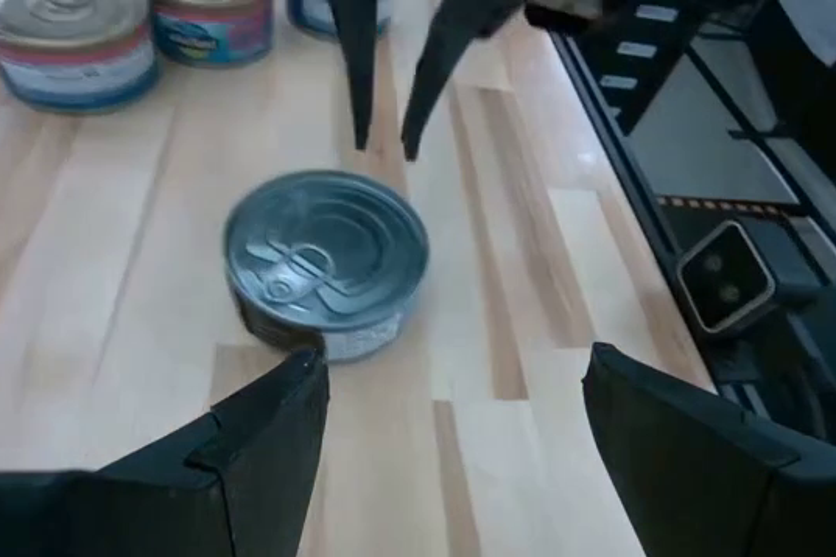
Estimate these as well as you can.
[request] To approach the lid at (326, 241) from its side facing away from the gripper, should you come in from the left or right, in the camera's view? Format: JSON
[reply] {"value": "left"}
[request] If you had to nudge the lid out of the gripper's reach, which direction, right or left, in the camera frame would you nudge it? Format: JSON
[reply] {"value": "left"}
